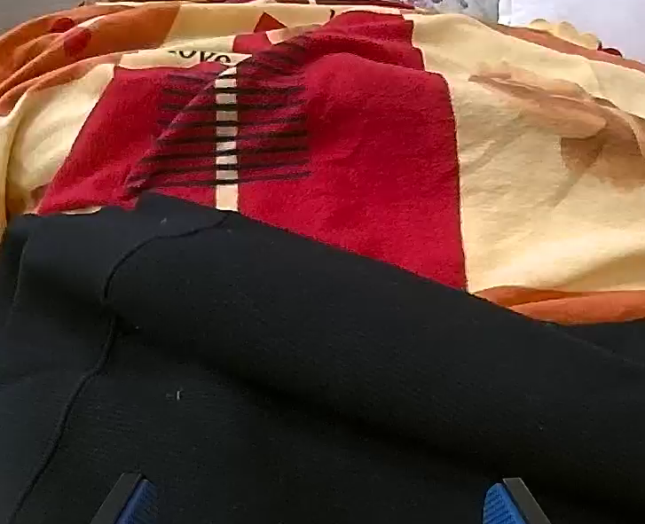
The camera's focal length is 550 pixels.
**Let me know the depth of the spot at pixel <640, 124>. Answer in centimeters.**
The camera sees the spot at pixel <640, 124> at a depth of 28 cm.

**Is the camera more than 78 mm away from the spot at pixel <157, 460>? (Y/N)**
Y

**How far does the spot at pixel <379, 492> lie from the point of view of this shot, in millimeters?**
The spot at pixel <379, 492> is at a depth of 159 mm.

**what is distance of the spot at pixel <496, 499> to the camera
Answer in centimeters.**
From the lens, the spot at pixel <496, 499> is about 10 cm away.

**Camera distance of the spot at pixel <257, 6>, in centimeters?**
Looking through the camera, the spot at pixel <257, 6> is about 54 cm away.

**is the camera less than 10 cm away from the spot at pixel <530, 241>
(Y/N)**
N

